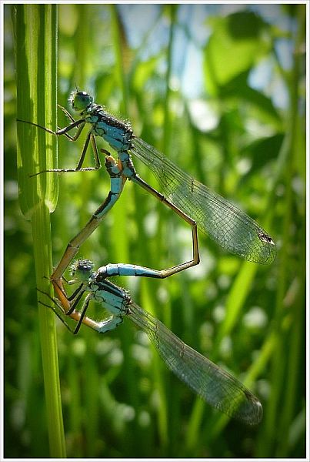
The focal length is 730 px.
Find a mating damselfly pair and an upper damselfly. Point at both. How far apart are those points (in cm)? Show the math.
Mating damselfly pair: pixel (191, 213), depth ≈ 8.1 cm
Upper damselfly: pixel (168, 180), depth ≈ 8.0 cm
Difference in the image plane ≈ 0.4 cm
Depth difference = 8.1 - 8.0 = 0.1 cm
Straight-line distance = √(difference in the image plane² + depth difference²) = √(0.4² + 0.1²) = 0.4 cm
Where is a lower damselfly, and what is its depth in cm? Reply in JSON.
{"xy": [158, 336], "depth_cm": 8.0}
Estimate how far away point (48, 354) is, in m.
0.063
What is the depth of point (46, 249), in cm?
6.1
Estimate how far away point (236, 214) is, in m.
0.081
